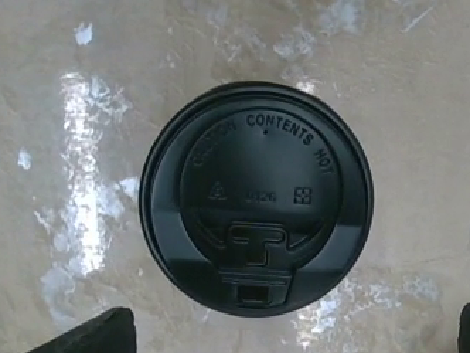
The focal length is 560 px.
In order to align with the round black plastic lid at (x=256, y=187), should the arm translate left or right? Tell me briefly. Left for the round black plastic lid at (x=256, y=187).
